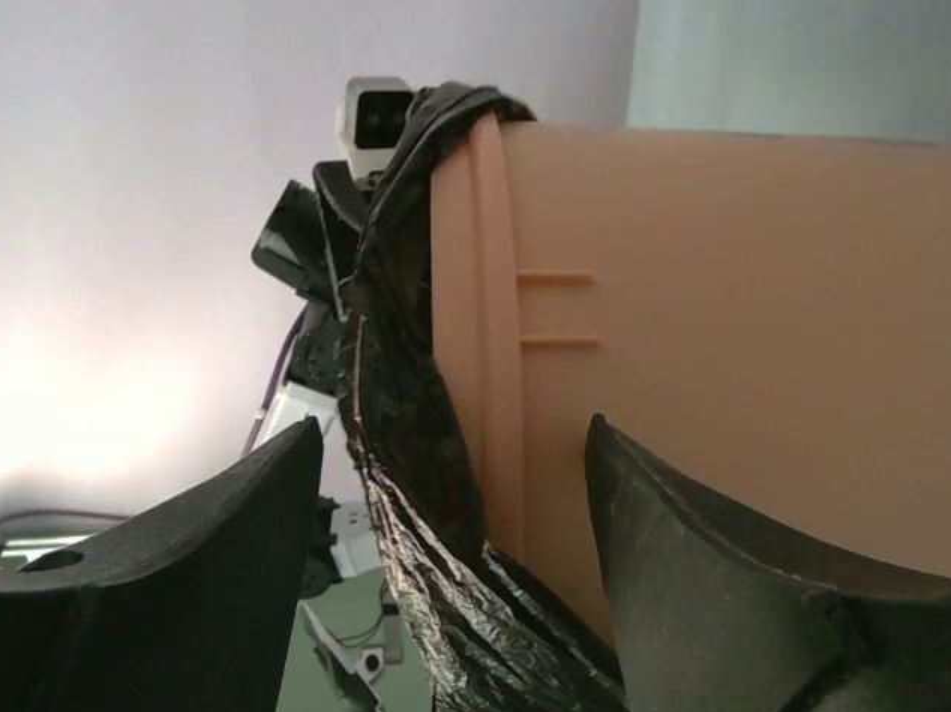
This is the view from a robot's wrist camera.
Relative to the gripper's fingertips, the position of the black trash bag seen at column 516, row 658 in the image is lower.
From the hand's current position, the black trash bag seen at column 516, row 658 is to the right.
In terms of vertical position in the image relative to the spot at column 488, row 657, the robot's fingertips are further up.
